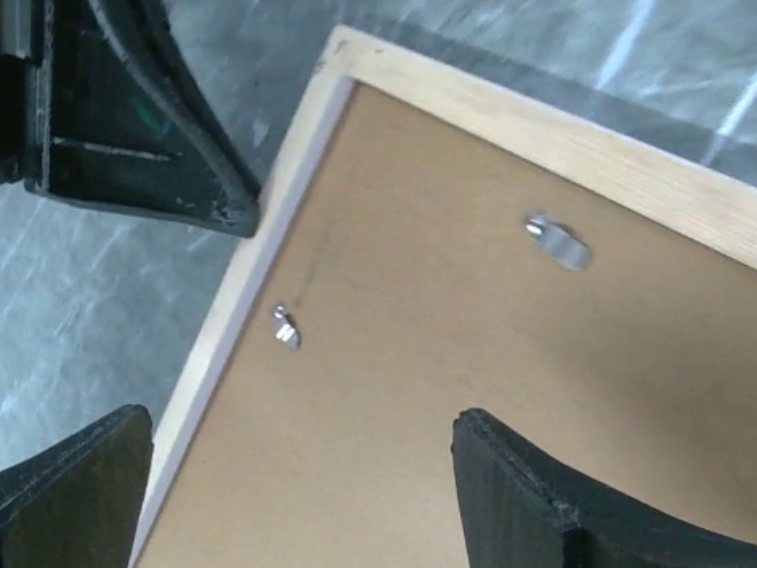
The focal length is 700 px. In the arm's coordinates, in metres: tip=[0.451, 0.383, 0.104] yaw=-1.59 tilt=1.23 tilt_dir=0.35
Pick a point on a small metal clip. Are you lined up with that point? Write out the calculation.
Small metal clip: pixel (568, 251)
Going straight down, the gripper lands at: (501, 438)
Gap right in the picture ≈ 0.025 m
Gap up in the picture ≈ 0.050 m
Picture right, in the arm's axes = (cos(yaw), sin(yaw)) = (cos(-1.59), sin(-1.59)) = (-0.019, -1.000)
Picture up, in the arm's axes = (-sin(yaw), cos(yaw)) = (1.000, -0.019)
Move = gap right · picture right + gap up · picture up = 0.025 · (-0.019, -1.000) + 0.050 · (1.000, -0.019) = (0.050, -0.026) m
Target = tip + move = (0.451, 0.383) + (0.050, -0.026) = (0.501, 0.357) m
Distance to move = √(0.050² + (-0.026)²) = 0.056 m
Lined up (within 0.02 m)? 0.056 ≥ 0.02, so no
